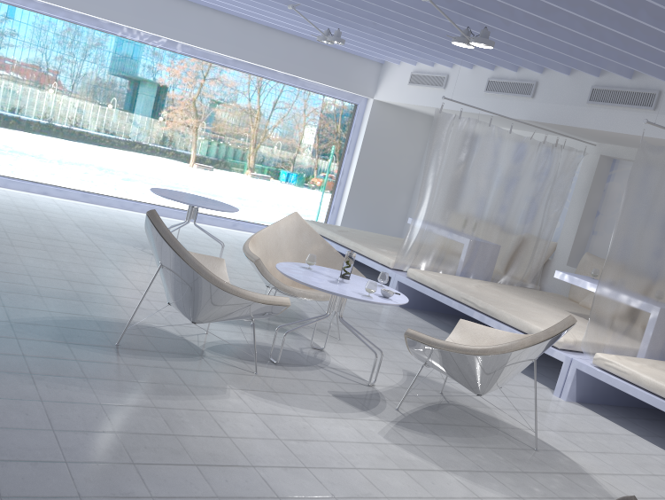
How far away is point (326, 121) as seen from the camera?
11858 mm

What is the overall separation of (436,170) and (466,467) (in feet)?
13.1

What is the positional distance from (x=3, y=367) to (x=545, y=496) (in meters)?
2.54

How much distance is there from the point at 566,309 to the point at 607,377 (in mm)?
1918

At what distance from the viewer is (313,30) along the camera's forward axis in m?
8.67

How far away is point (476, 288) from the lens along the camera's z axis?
276 inches

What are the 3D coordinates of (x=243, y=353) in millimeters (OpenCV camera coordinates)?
(-526, 612, 4633)

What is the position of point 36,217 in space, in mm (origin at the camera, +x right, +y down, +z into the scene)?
(-2730, -298, 7105)

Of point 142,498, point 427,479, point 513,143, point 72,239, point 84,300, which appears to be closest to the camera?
point 142,498

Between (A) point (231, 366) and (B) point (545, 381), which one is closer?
(A) point (231, 366)

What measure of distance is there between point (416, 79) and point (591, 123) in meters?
2.76

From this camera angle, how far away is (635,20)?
520cm

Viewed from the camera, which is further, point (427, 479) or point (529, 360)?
point (529, 360)

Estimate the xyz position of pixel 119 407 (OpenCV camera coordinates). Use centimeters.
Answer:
(-92, 68, 335)

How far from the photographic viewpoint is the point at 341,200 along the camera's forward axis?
34.1ft

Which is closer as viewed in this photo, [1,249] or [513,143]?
[1,249]

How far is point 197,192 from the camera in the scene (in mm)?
11133

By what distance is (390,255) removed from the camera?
25.6ft

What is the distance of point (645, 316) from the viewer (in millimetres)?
5853

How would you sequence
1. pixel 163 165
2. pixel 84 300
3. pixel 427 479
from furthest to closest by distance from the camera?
pixel 163 165
pixel 84 300
pixel 427 479

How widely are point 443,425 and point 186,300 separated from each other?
5.06 feet

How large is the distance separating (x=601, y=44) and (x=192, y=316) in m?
3.86

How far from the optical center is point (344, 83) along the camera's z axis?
32.3 feet
